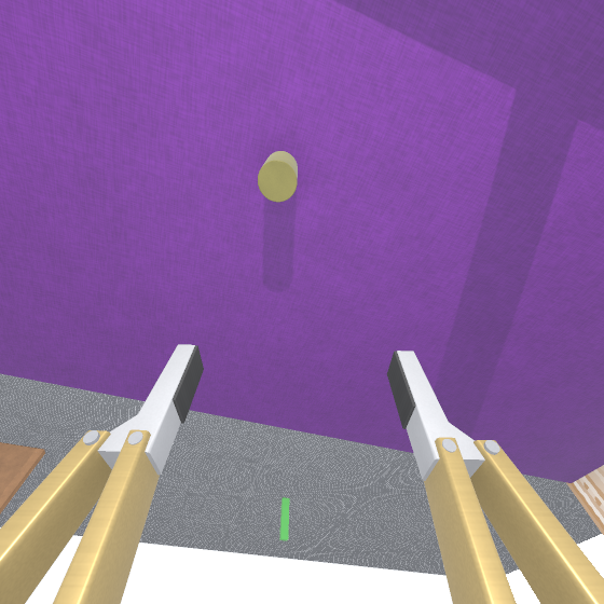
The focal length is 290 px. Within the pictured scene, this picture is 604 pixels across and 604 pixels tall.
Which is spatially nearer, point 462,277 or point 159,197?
point 159,197

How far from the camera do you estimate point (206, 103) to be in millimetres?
320

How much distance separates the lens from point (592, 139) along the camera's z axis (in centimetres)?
34.1

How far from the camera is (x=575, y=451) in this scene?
28.28 inches

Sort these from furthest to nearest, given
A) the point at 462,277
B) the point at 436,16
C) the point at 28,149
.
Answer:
the point at 462,277
the point at 28,149
the point at 436,16

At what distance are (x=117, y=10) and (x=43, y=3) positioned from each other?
68 millimetres

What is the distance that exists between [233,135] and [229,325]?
0.933 ft

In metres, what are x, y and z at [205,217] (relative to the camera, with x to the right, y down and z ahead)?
(-0.130, -0.114, 0.390)

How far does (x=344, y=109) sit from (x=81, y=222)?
371 mm

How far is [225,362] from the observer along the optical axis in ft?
1.781

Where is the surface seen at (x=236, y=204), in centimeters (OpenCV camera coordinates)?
(-8.6, -12.9, 38.1)

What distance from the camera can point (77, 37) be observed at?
28.9 centimetres

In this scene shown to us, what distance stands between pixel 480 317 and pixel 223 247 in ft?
1.415

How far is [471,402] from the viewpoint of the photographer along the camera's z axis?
24.06 inches

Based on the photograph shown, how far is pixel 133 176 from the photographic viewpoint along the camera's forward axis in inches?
14.22

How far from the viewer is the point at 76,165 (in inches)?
13.94

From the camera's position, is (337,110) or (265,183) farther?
(337,110)
